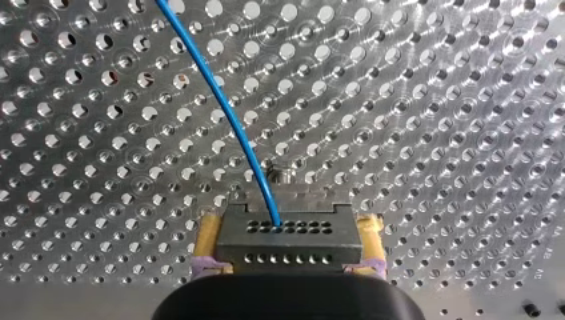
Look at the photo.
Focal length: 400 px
- which is deeper pixel (x=220, y=23) or pixel (x=536, y=223)
- Pixel (x=536, y=223), by depth.
- What's the camera's distance to pixel (x=284, y=170)?
- I'd say 10.3 inches.
- How far into the scene is pixel (x=375, y=162), counting from the camera?
- It's 10.6 inches away.
- camera to pixel (x=243, y=162) distance pls
- It's roughly 10.4 inches from the lens.
- Quick one: depth of pixel (x=379, y=78)?
- Somewhere near 9.5 inches.
- How far is pixel (x=375, y=162) to pixel (x=379, y=78)?
- Somewhere around 2.2 inches.
- Please tell me the depth of pixel (x=117, y=91) as seen from the camera.
- Around 9.4 inches.
